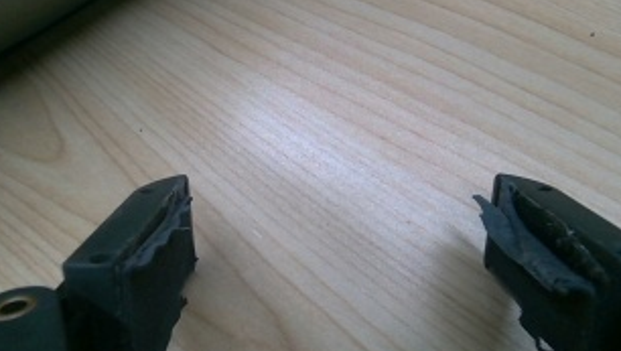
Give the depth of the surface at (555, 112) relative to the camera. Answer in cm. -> 13.0
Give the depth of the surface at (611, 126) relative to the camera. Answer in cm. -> 12.8
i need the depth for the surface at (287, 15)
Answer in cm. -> 14.8
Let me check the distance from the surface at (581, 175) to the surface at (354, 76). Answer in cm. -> 6.9
